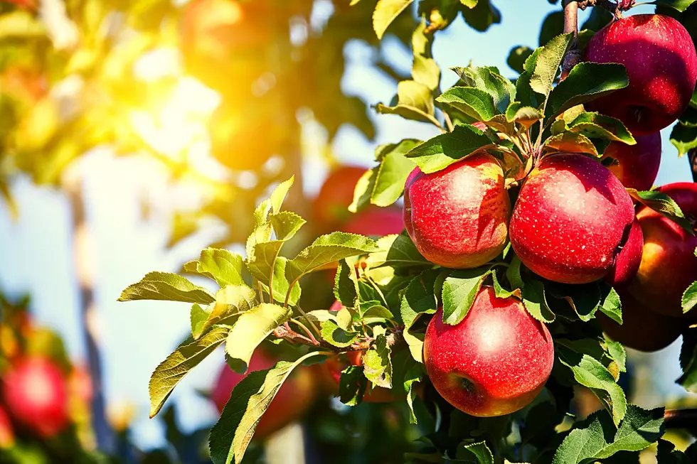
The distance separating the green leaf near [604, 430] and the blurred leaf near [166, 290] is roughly 286 mm.
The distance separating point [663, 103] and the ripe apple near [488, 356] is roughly 195 mm.
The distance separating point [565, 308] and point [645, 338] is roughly 113 mm.
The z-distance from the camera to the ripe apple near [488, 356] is 619 mm.
